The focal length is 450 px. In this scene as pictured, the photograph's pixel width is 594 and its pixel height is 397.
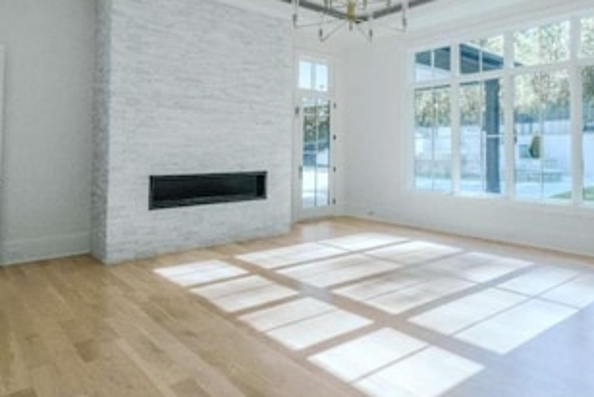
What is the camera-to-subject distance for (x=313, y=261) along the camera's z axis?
4929mm

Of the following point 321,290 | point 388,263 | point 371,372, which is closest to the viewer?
point 371,372

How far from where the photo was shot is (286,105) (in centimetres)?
634

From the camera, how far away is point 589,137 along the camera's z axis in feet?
15.1

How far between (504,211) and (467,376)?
371 cm

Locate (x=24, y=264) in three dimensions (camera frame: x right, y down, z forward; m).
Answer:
(-2.69, 0.60, 5.20)

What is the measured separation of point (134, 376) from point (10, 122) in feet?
12.0

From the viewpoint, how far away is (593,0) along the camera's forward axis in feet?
14.1

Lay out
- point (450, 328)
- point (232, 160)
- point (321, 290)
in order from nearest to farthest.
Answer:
1. point (450, 328)
2. point (321, 290)
3. point (232, 160)

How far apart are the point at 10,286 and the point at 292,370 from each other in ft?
10.1

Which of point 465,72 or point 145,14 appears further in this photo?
point 465,72

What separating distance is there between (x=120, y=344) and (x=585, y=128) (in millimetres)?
4921

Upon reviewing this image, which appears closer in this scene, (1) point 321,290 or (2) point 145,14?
(1) point 321,290

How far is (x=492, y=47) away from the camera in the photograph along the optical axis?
18.5 feet

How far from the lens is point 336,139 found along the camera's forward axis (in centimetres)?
786

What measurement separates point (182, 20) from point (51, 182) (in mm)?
2303

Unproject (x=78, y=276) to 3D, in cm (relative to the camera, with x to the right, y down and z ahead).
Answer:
(-196, 66, 469)

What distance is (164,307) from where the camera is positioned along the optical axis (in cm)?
373

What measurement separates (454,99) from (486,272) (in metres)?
2.99

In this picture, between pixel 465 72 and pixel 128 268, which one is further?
pixel 465 72

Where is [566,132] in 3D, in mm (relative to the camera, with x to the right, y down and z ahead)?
(3222, -801, 4787)

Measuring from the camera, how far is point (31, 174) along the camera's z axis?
17.3ft

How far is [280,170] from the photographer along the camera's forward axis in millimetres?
6432
